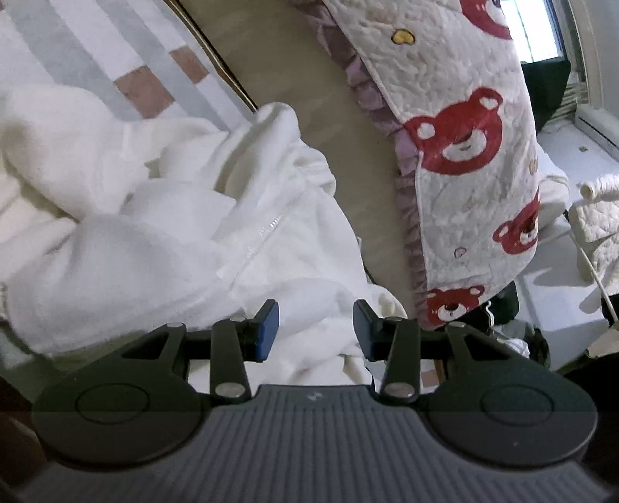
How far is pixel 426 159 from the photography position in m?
0.543

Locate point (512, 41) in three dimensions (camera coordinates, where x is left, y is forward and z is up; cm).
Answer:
(-43.0, 39.9, 43.0)

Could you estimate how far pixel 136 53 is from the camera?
0.250 metres

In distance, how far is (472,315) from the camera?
1016 millimetres

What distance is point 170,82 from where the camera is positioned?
11.98 inches

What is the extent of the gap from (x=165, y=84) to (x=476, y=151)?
60.9 cm

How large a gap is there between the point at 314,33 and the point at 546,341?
4.575ft

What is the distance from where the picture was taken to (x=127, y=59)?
9.28 inches

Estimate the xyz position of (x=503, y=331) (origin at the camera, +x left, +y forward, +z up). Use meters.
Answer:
(-0.796, 0.978, -0.375)

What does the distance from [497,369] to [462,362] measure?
11mm

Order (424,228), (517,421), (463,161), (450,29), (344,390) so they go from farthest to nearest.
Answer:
(424,228) > (463,161) > (450,29) > (344,390) > (517,421)

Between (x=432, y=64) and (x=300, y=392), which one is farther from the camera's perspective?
(x=432, y=64)

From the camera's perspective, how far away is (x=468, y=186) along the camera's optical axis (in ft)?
2.024

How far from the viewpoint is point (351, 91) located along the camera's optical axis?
0.489 m

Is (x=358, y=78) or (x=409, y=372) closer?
(x=409, y=372)

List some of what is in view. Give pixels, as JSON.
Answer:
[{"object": "white zipper", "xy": [259, 240]}]

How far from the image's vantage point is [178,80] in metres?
0.321
